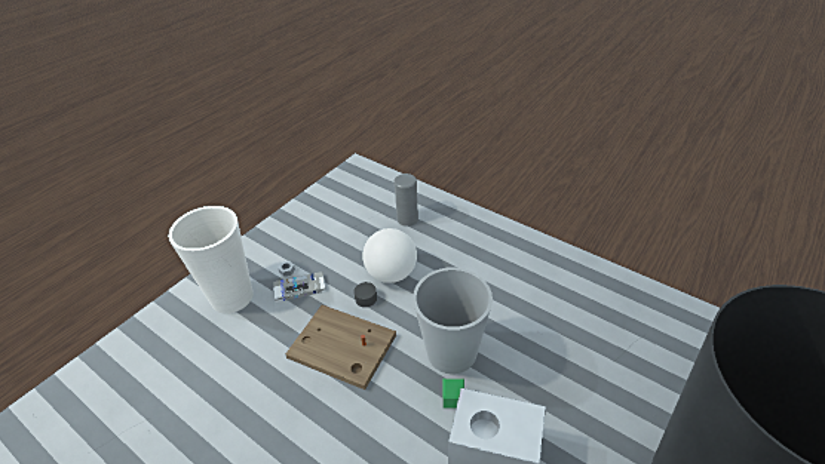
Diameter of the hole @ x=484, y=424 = 2.4 cm
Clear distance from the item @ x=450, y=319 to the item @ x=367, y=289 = 7.7 cm
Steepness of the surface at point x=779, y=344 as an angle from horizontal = 87°
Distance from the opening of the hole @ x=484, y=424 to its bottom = 1.4 cm
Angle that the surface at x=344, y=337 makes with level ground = 0°
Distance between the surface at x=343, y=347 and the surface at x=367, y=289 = 7.3 cm
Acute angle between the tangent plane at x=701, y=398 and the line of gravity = 3°
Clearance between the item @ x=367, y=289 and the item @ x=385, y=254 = 0.7 cm
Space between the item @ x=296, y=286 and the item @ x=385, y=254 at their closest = 5.0 cm
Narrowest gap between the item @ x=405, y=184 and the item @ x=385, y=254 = 5.0 cm
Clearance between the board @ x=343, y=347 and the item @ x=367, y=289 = 1.8 cm
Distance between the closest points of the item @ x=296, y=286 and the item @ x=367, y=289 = 3.5 cm
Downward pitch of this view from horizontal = 44°
